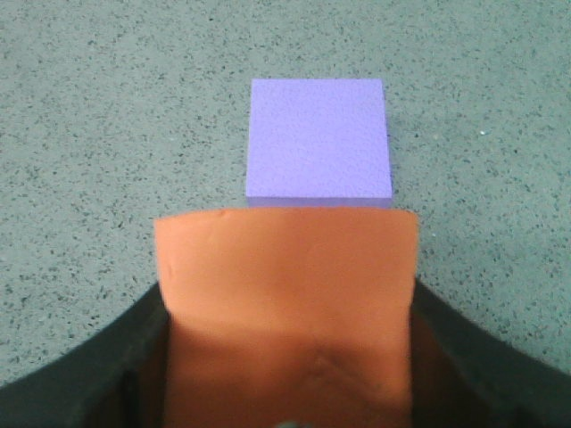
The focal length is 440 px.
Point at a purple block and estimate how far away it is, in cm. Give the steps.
Pixel: (318, 151)
Edge pixels: (249, 143), (386, 143)
Apparent size = 386 − 249 = 137 px
Physical size ≈ 5.9 cm
Distance = focal length × physical size / apparent size = 440 × 5.9 / 137 = 18.9 cm
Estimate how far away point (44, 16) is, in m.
0.308
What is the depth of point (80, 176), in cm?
25.2
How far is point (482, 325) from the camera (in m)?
0.211
